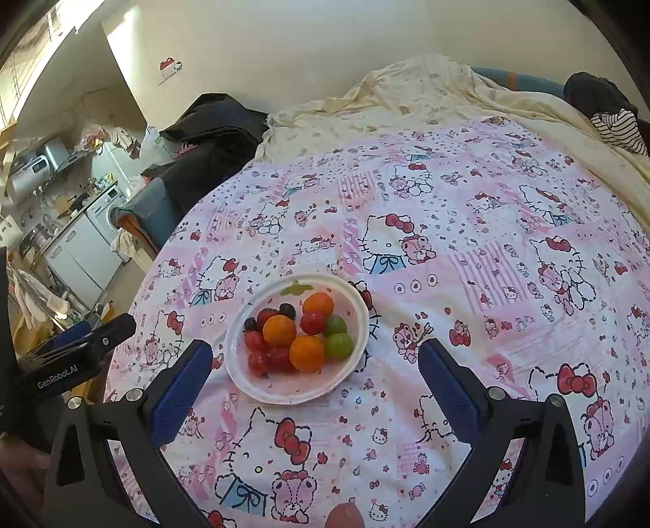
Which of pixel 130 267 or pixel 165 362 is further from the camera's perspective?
pixel 130 267

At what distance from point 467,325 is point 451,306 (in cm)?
3.0

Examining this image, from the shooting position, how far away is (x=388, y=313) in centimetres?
29.3

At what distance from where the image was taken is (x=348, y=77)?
112.6 cm

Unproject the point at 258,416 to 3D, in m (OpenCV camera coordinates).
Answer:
(-0.066, 0.174, 0.256)

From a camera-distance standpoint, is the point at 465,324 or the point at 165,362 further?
the point at 165,362

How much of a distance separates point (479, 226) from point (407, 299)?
0.175m

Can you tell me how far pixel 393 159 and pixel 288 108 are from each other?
1.119m

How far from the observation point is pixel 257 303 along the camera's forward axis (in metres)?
0.373

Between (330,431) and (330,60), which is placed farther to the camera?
(330,60)

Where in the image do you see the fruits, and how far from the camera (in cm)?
(307,354), 27.2 cm

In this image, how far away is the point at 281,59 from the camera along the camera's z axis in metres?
1.064

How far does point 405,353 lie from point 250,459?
0.212 metres

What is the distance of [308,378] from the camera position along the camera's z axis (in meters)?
0.279

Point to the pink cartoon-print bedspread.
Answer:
(467, 252)

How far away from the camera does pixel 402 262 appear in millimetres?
335

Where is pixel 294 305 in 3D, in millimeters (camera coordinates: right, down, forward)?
(-31, 52, 371)

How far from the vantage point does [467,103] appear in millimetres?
757

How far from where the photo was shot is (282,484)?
17.8 cm
